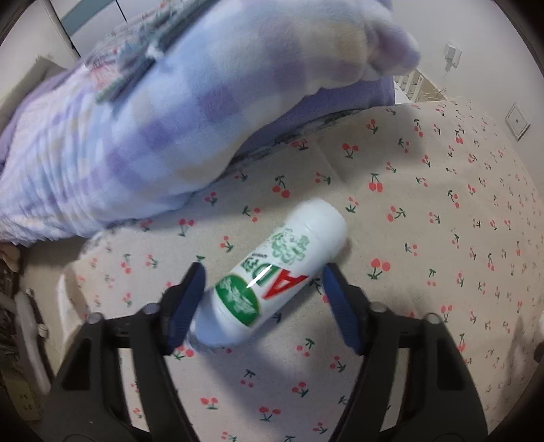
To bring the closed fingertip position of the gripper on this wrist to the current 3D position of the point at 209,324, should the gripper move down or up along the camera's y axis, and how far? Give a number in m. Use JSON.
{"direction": "down", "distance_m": 0.027}

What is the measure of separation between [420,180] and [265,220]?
15.3 centimetres

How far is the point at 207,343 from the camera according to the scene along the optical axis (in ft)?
0.342

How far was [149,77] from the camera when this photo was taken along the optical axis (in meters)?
0.088

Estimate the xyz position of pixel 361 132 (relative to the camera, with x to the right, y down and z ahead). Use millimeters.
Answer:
(89, -75, 165)

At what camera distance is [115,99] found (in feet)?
0.308

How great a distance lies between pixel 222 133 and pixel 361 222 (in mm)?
120

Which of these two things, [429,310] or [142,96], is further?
[429,310]

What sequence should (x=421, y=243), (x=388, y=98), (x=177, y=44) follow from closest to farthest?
(x=177, y=44) < (x=421, y=243) < (x=388, y=98)

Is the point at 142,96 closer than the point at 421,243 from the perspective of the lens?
Yes

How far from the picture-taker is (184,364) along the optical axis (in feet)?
0.416

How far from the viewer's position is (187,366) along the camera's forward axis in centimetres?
12.6

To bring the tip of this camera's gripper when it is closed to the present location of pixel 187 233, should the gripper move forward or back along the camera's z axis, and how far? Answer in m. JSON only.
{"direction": "forward", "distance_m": 0.040}

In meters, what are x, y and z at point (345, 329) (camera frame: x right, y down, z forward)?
(0.034, 0.048, 0.074)

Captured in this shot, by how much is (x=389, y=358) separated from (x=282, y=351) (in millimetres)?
100

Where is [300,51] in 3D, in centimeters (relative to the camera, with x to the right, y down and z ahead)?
(1.8, -8.1, 7.9)

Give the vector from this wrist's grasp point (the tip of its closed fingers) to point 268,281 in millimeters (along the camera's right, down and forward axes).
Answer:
(2, 0, -22)

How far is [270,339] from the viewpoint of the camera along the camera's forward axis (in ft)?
0.426

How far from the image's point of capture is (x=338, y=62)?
88mm

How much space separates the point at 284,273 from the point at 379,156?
13.9 centimetres

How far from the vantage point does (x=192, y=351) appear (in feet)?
0.431

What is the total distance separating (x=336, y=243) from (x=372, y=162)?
0.308ft

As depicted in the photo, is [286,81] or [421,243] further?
[421,243]

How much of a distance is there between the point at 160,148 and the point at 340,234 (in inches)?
4.64

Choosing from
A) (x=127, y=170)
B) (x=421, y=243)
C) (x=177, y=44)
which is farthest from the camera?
(x=421, y=243)

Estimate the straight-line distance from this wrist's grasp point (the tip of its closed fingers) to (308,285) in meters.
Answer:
0.037

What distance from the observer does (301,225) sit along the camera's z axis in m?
0.121
